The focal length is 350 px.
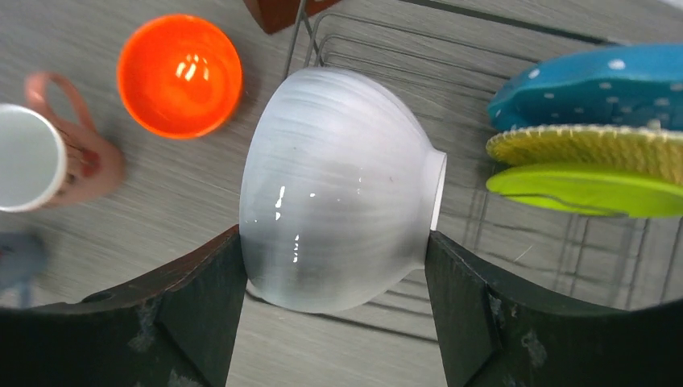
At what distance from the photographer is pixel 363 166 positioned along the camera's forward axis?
122 millimetres

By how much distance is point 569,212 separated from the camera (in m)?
0.376

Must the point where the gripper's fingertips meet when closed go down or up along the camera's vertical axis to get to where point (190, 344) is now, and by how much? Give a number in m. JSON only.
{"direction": "down", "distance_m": 0.021}

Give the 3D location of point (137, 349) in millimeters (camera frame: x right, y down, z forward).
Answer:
(-39, 29, 65)

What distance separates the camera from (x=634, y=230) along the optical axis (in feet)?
1.241

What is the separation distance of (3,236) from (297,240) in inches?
14.31

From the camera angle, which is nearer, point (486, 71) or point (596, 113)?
point (596, 113)

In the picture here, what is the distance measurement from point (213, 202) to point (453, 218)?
25.7 cm

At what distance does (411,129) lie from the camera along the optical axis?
13.9 centimetres

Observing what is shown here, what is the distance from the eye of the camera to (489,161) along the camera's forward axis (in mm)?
373

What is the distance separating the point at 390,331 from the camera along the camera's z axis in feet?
1.231

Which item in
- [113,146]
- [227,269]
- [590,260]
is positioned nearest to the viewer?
[227,269]

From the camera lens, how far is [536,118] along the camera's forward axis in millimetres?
285

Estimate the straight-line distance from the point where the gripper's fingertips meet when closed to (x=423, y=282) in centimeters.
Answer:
25.5

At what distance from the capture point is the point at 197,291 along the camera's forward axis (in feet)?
0.303

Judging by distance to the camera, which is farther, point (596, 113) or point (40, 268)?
point (40, 268)

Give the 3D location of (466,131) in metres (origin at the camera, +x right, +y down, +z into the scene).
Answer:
(0.132, -0.068, 0.372)

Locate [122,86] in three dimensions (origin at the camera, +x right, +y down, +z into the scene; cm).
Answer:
(-19.8, -9.7, 30.9)

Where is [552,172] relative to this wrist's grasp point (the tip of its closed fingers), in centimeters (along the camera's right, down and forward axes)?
(15.4, -3.3, 10.1)

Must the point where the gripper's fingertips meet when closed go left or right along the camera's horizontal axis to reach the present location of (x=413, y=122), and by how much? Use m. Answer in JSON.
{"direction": "right", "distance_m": 0.032}

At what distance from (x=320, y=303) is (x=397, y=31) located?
0.329 meters

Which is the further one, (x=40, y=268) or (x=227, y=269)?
(x=40, y=268)

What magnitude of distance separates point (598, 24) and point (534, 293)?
0.429 meters

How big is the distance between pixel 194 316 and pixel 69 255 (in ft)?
1.229

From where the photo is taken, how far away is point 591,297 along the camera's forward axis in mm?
379

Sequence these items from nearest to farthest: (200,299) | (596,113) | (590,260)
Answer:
(200,299), (596,113), (590,260)

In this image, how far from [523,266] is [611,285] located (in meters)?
0.101
